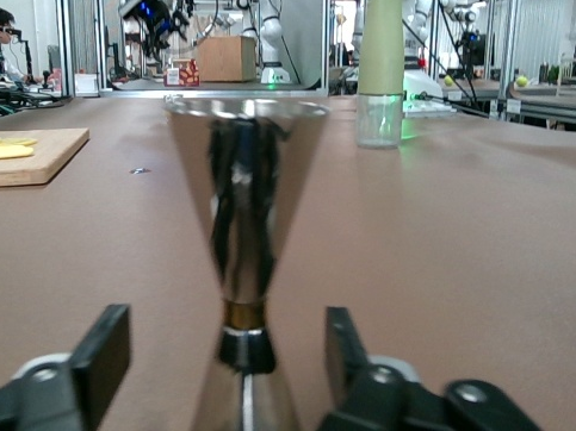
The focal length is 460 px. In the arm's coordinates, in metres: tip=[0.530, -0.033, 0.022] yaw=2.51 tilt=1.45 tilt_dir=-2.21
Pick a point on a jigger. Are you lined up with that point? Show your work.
Jigger: at (246, 150)
Where the gripper would land if lowered vertically: (231, 407)
Offset right in the picture: about 0.008 m
Offset up in the picture: about -0.020 m (measured in the arm's xy plane; from this camera angle, the point appears above the landing spot)
Picture right, in the arm's axes = (cos(yaw), sin(yaw)) = (cos(2.51), sin(2.51)) = (-0.807, 0.590)
Picture up, in the arm's axes = (-sin(yaw), cos(yaw)) = (-0.590, -0.807)
Move = offset right * picture right + offset up * picture up = 0.008 * (-0.807, 0.590) + (-0.020) * (-0.590, -0.807) = (0.005, 0.021) m
Goal = tip + move = (0.530, -0.033) + (0.005, 0.021) = (0.535, -0.012) m
Distance to move = sqrt(0.005^2 + 0.021^2) = 0.022 m
Lined up (within 0.02 m)? 0.022 >= 0.02, so no
